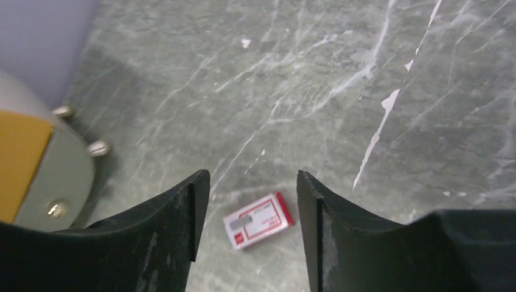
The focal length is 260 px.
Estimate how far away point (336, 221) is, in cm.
7.7
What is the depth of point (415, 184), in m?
0.229
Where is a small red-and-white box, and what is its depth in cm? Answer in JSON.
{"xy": [264, 218], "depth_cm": 26.8}
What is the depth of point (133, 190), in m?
0.374
